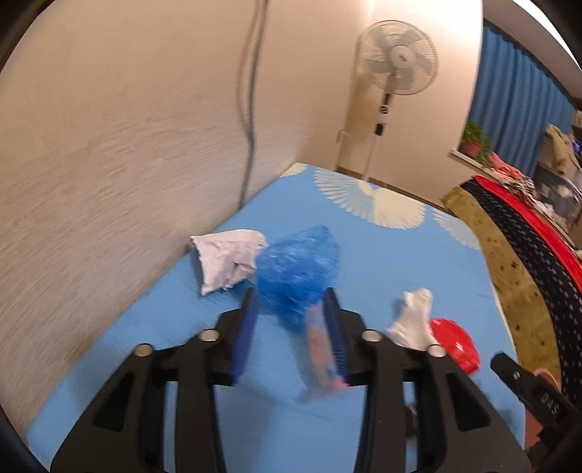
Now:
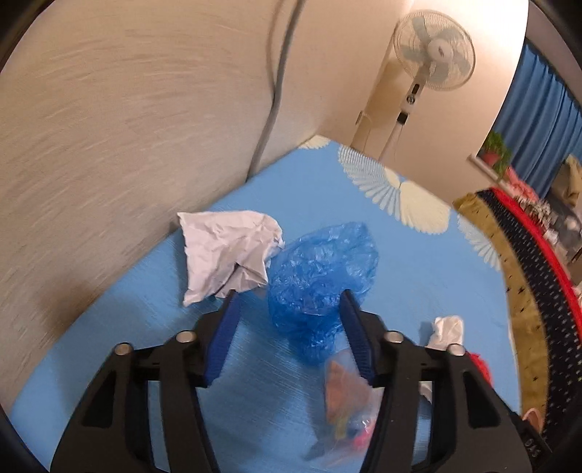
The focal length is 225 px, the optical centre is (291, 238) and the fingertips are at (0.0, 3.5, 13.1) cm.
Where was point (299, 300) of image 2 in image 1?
[278, 279]
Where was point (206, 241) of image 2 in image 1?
[213, 252]
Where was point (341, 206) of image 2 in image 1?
[317, 218]
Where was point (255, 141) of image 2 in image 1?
[241, 177]
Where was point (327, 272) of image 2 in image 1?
[300, 262]
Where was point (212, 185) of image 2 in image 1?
[213, 215]
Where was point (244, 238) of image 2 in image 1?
[239, 246]
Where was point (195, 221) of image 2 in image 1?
[204, 240]
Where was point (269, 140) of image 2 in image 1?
[253, 175]
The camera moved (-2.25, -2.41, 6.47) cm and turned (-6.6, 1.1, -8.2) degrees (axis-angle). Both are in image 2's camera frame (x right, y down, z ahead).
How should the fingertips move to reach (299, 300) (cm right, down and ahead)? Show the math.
Match in image 1: (278, 279)
Lens distortion: small
With the camera's turn undone = (278, 279) rotated by (6.6, -1.1, 8.2) degrees = (270, 250)
Parallax in y = 250 − 300 = -50 px
Pixels from centre = 250 − 238 = 12 px
Depth = (focal length × move down − pixels from centre × move ahead) ÷ parallax = (225 × (-2.41) − 12 × 6.47) ÷ (-50) = (-542.25 − 77.64) ÷ (-50) = -619.89 ÷ (-50) = 12.4 cm
Right of the camera = (x − centre x) × depth ÷ focal length = (299 − 291) × 12.4 ÷ 225 = 0.4 cm
Down from the camera = (y − centre y) × depth ÷ focal length = (300 − 238) × 12.4 ÷ 225 = 3.4 cm
Offset = (right, down, depth) − fingertips = (0.4, 3.4, 12.4) − (0.0, 3.5, 13.1) = (0.4, -0.1, -0.7) cm
Between the fingers? yes
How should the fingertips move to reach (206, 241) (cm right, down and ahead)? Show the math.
Match in image 1: (213, 252)
Lens distortion: small
With the camera's turn undone = (213, 252) rotated by (6.6, -1.1, 8.2) degrees = (209, 214)
Parallax in y = 214 − 241 = -27 px
Pixels from centre = 214 − 238 = -24 px
Depth = (focal length × move down − pixels from centre × move ahead) ÷ parallax = (225 × (-2.41) − (-24) × 6.47) ÷ (-27) = (-542.25 − (-155.28)) ÷ (-27) = -386.97 ÷ (-27) = 14.3 cm
Right of the camera ≈ -5.7 cm
Down from the camera ≈ 0.2 cm
Offset = (right, down, depth) − fingertips = (-5.7, 0.2, 14.3) − (0.0, 3.5, 13.1) = (-5.7, -3.3, 1.2) cm
Between the fingers? no
